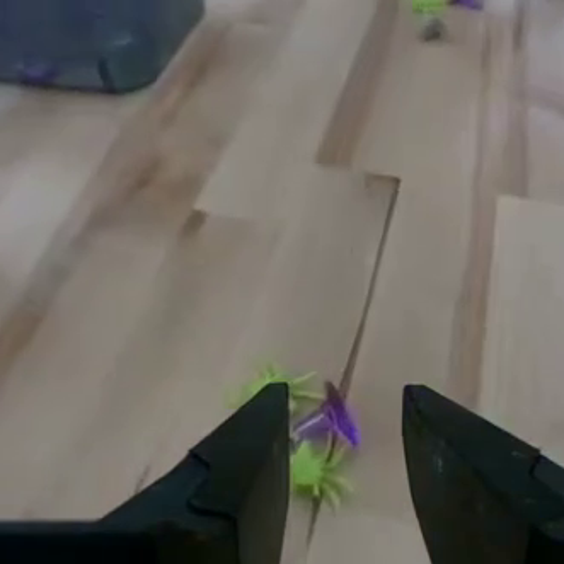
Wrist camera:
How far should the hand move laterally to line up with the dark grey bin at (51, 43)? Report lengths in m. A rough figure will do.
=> Left: 0.14 m.
